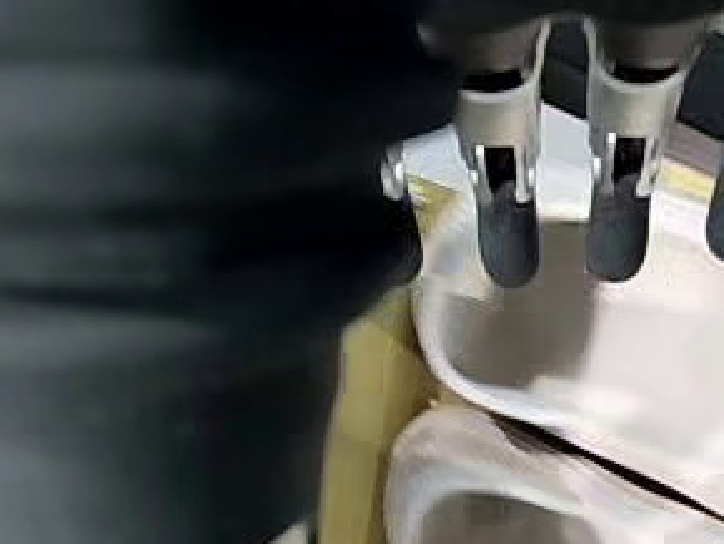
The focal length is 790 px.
**I'd like to know the distance between the point at (146, 184) and the point at (226, 492). Give it in inches. Leave out the unit.**
0.9

**Which has the larger distance to the camera, the point at (226, 492) or the point at (720, 314)?**
point at (720, 314)

**how far away is the point at (700, 457) from the camera in this shot
Give it in inches. Leave out the unit.**
9.7

**Estimate the real-world distance between the point at (700, 457) and the point at (720, 314). Give it in inches. Leave out the unit.**
1.9

**Out of the point at (146, 184) and the point at (607, 307), which is closer in?**
point at (146, 184)

**how far the point at (607, 307) from the point at (156, 404)
Give it in inches. Leave out the unit.**
9.5

